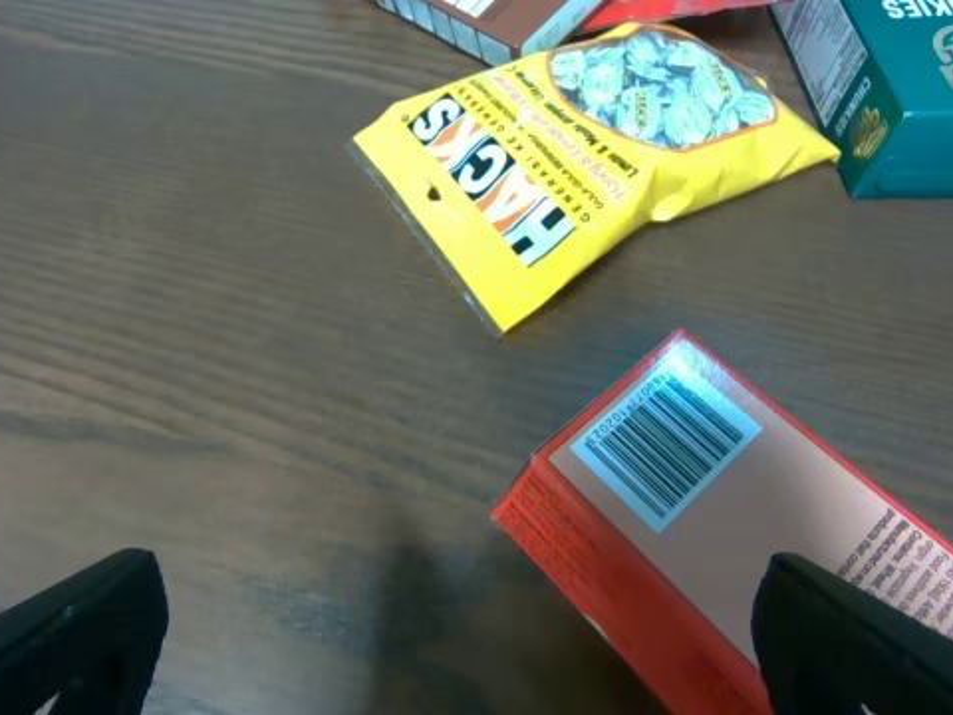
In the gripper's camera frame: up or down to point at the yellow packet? Camera frame says up.
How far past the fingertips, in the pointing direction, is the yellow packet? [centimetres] 18.4 centimetres forward.
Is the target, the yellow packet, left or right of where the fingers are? Right, I think.
